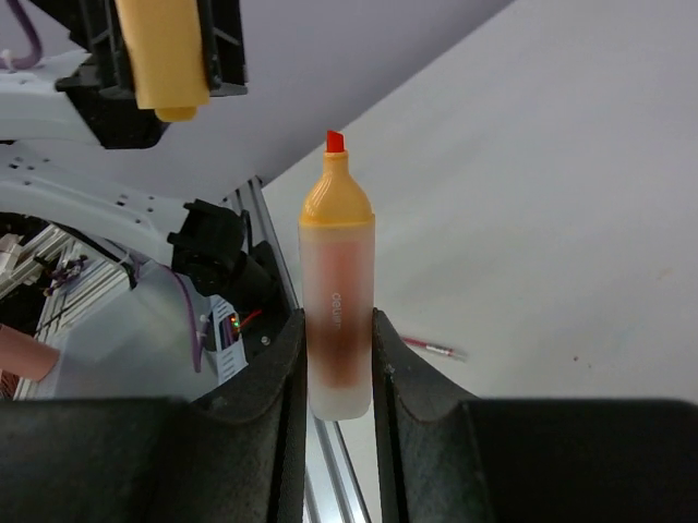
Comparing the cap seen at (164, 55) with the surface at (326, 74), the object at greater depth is the surface at (326, 74).
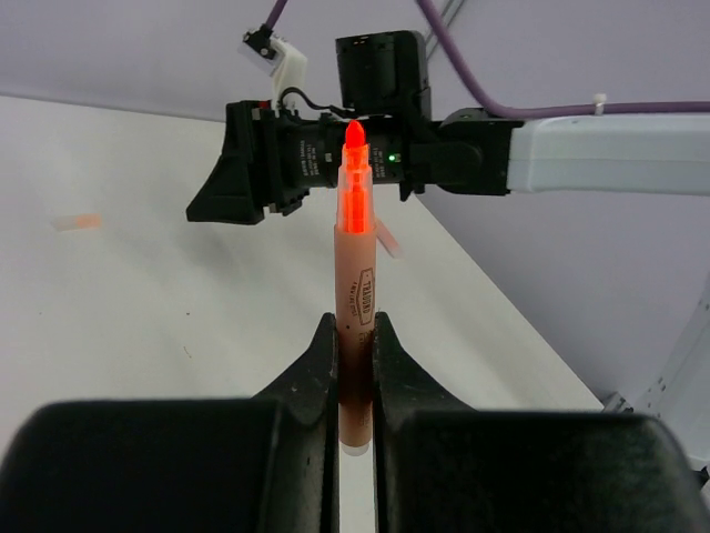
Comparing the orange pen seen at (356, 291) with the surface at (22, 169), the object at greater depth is the surface at (22, 169).
